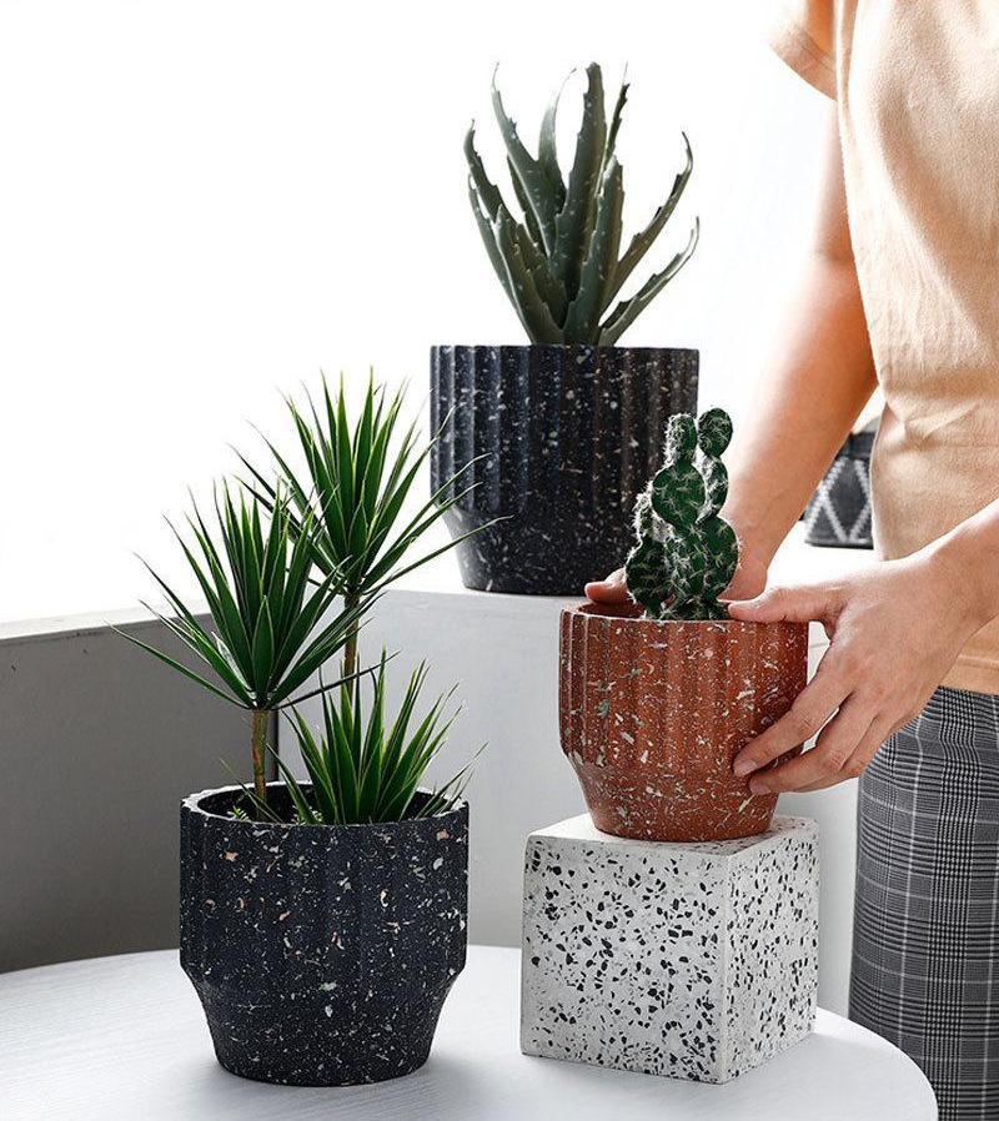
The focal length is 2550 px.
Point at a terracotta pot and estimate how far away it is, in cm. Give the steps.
Position in the image: (672, 717)
Edge pixels: (597, 827), (737, 622)
Size in the image = √((737 - 597)² + (827 - 622)²) = 248 px
Physical size ≈ 13.5 cm
Depth = focal length × physical size / size in the image = 2550 × 13.5 / 248 = 138.8 cm
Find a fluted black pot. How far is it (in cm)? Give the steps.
Position in the image: (322, 938)
Edge pixels: (182, 893), (452, 980)
Size in the image = √((452 - 182)² + (980 - 893)²) = 284 px
Physical size ≈ 15.4 cm
Depth = focal length × physical size / size in the image = 2550 × 15.4 / 284 = 138.3 cm
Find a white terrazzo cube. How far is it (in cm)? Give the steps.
Position in the image: (668, 949)
Edge pixels: (523, 959), (816, 939)
Size in the image = √((816 - 523)² + (959 - 939)²) = 294 px
Physical size ≈ 16.3 cm
Depth = focal length × physical size / size in the image = 2550 × 16.3 / 294 = 141.4 cm
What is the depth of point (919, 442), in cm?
159.7
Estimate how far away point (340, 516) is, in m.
1.455
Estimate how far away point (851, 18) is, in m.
1.662
